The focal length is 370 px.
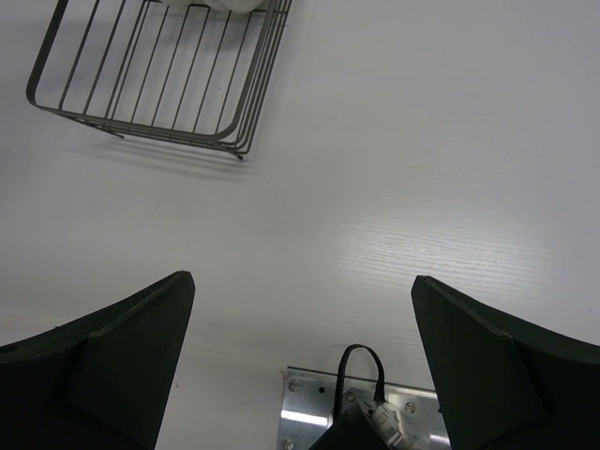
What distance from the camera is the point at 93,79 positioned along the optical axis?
1.680 feet

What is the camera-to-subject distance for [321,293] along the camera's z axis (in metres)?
0.410

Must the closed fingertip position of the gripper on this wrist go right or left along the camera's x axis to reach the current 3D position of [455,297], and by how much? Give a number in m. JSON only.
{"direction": "right", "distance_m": 0.048}

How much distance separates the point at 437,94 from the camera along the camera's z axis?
0.428m

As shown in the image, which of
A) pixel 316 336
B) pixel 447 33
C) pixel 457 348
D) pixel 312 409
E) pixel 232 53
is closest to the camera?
pixel 457 348

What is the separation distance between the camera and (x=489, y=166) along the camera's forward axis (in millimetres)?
404

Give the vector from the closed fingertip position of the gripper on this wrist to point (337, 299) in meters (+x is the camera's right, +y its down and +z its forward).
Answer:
(0.037, 0.055, 0.257)

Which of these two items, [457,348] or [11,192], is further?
[11,192]

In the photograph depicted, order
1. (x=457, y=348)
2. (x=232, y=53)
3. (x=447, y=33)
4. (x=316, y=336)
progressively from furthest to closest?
(x=232, y=53) → (x=447, y=33) → (x=316, y=336) → (x=457, y=348)

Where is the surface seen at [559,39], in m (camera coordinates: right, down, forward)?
(0.288, -0.216, 0.416)

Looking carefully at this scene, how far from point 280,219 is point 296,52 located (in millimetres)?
217

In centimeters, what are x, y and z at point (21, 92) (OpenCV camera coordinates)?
(-41.5, -19.9, 52.9)

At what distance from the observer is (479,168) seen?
40.6 centimetres

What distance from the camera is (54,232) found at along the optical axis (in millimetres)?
480

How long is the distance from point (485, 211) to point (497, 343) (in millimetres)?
350

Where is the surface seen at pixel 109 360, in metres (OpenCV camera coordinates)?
(-0.047, 0.031, 0.086)

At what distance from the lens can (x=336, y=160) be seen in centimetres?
43.4

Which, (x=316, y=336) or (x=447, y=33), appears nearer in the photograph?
(x=316, y=336)

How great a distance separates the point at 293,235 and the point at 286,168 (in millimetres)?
83

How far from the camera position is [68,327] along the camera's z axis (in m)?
0.090

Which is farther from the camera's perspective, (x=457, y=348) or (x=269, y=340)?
(x=269, y=340)

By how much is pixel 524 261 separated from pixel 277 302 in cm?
26.8

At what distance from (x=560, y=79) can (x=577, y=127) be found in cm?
5.9

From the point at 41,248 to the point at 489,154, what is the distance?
56.7 cm

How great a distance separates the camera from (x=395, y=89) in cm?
43.7

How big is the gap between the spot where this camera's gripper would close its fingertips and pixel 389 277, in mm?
271

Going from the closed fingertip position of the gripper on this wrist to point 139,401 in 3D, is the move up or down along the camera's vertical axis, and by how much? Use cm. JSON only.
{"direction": "down", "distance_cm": 2.7}
